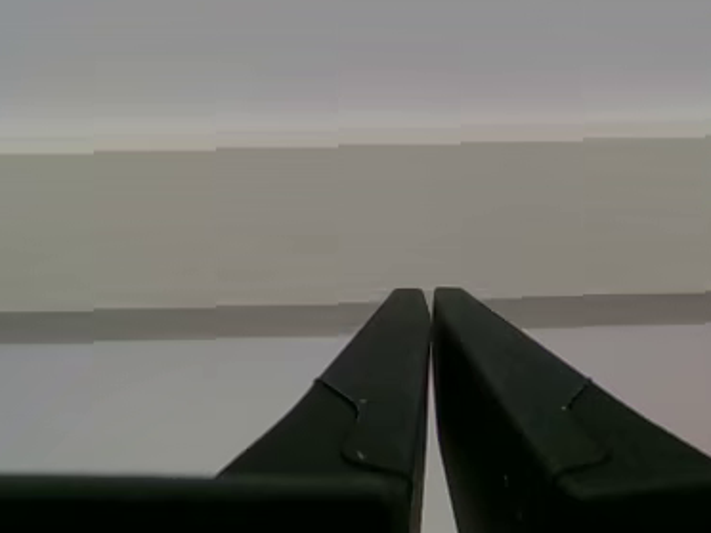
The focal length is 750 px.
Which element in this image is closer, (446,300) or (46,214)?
(446,300)

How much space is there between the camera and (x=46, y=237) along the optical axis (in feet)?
1.562

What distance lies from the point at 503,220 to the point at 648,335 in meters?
0.139

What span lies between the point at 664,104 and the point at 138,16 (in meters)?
0.323

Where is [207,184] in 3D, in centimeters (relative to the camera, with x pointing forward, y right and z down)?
(46.3, -9.2, -5.2)

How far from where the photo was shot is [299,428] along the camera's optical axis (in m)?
0.065

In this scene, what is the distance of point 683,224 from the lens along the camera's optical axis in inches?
18.82

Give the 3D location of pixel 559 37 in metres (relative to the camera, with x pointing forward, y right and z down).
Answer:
(0.434, 0.122, -0.137)

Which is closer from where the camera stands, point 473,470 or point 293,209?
point 473,470

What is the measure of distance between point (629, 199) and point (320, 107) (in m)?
0.204

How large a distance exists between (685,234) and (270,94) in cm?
28.0

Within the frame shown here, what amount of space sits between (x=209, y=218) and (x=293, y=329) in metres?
0.096

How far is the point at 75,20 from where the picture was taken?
1.391 ft

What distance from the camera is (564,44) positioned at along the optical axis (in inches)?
17.16

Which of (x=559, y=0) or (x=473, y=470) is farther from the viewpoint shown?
(x=559, y=0)

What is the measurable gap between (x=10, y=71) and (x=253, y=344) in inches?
9.10

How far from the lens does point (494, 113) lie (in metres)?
0.455

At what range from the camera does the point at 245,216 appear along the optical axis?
1.549 feet

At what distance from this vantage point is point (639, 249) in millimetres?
485

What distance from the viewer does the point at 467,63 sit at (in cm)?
44.0

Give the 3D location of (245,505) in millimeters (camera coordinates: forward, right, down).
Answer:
(35, -5, 11)
